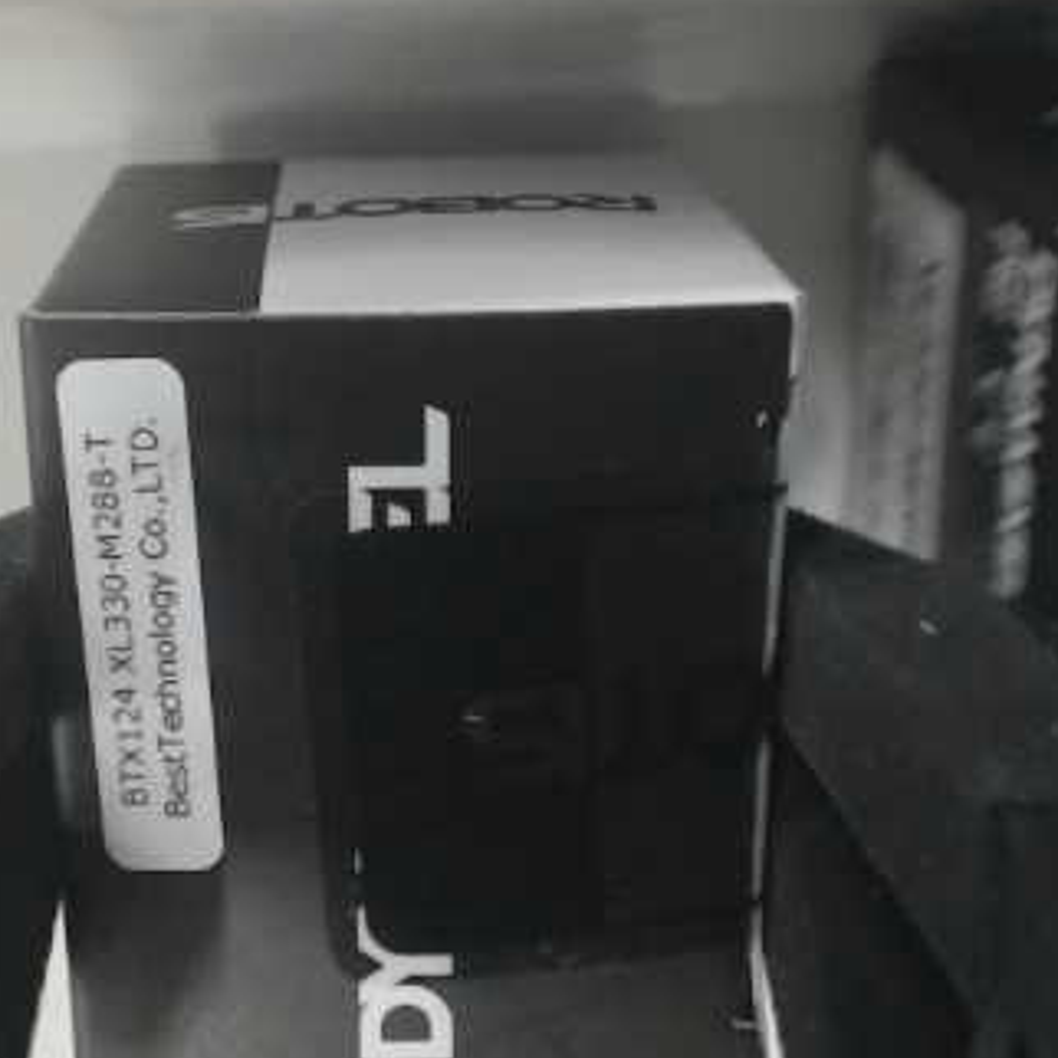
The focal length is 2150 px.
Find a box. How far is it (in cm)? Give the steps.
Pixel: (402, 445)
Opposite edges: (54, 650), (770, 641)
Size in the image = √((770 − 54)² + (650 − 641)²) = 716 px
True size ≈ 4.5 cm
Depth = focal length × true size ÷ size in the image = 2150 × 4.5 ÷ 716 = 13.5 cm
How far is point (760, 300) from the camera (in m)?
0.127
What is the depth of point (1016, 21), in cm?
16.7
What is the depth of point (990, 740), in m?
0.102
